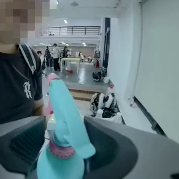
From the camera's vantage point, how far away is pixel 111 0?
6.225 feet

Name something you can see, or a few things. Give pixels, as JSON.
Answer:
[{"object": "pink collar", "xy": [61, 151]}]

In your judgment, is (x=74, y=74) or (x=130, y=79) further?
(x=74, y=74)

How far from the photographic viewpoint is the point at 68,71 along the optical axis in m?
5.150

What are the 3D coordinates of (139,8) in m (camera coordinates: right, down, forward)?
(1.234, -1.660, 1.547)

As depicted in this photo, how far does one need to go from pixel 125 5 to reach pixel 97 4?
0.858 m

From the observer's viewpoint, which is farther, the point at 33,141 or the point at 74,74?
the point at 74,74

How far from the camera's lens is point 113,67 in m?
3.508

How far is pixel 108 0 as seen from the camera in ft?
6.343

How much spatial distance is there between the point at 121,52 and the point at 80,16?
5.912 feet

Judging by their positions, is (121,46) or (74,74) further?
(74,74)

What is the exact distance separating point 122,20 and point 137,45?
1.033 meters

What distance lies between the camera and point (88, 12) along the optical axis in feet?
7.996

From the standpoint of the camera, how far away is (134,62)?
6.664ft

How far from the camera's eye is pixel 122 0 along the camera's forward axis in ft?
5.769

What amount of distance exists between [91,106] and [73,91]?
1.032 meters

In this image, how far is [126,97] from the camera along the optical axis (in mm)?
2360

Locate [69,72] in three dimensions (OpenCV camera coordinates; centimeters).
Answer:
(-111.9, -99.1, 514.3)
